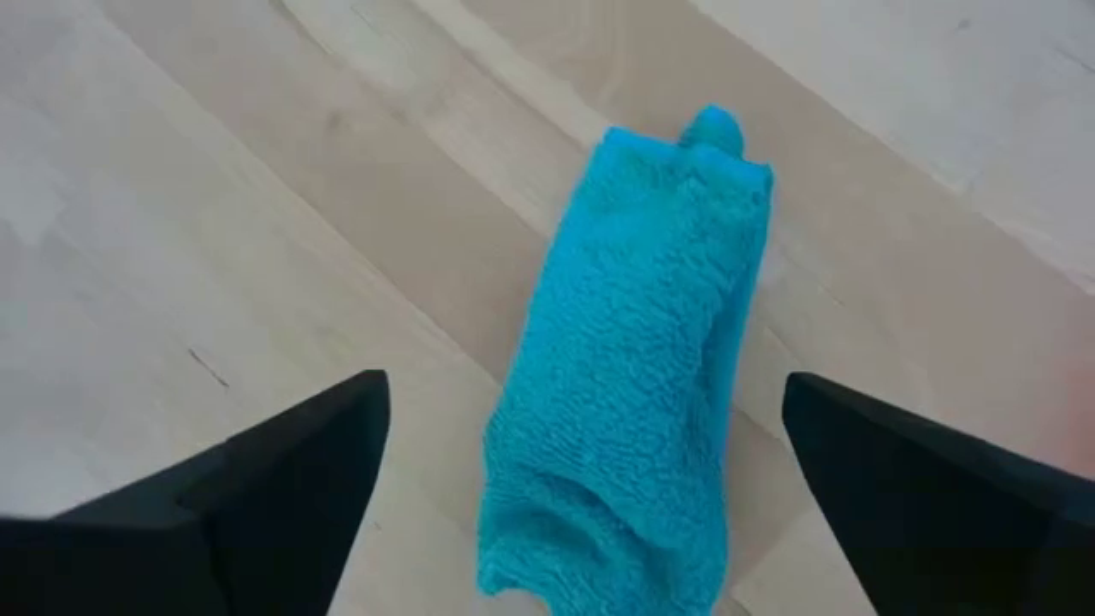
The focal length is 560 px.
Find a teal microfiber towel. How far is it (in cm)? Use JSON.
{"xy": [633, 361], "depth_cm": 15.0}
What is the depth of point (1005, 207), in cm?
17.1
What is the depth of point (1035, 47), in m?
0.17
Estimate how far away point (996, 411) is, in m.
0.17
